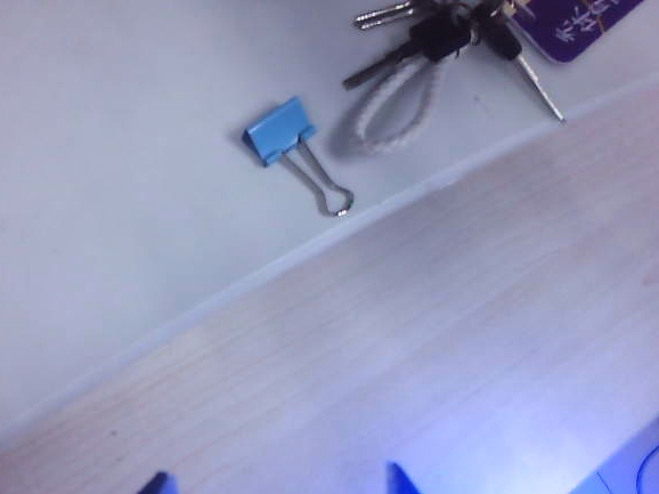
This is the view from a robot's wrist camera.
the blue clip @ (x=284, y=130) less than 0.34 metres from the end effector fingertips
Yes
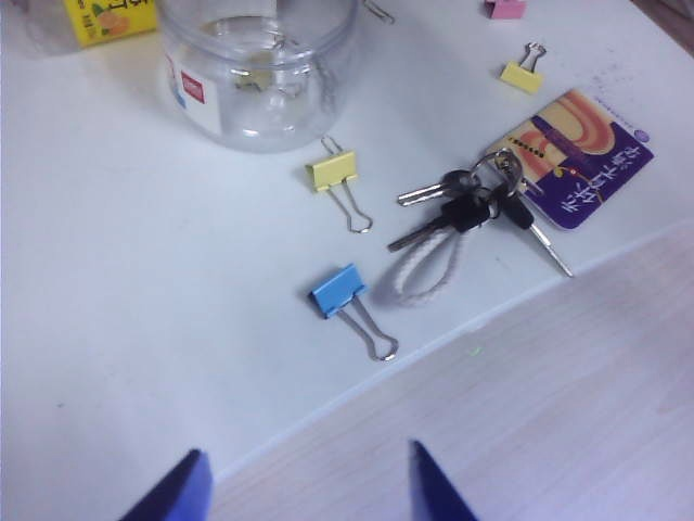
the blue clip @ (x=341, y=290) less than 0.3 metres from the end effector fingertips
Yes
